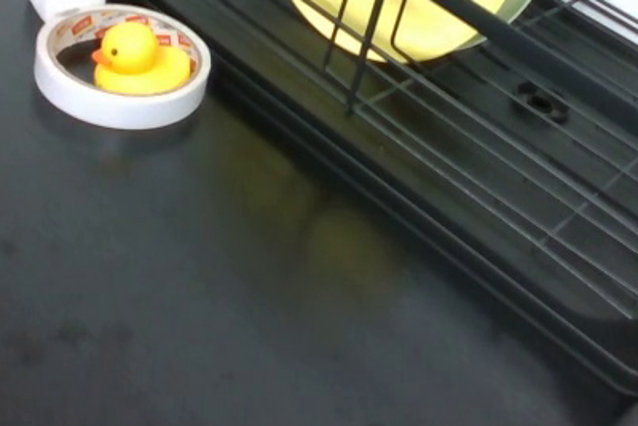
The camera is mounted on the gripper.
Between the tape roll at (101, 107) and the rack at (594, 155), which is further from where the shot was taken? the rack
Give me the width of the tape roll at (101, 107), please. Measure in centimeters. ~9.1 cm
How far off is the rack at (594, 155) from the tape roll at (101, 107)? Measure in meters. ~0.288 m
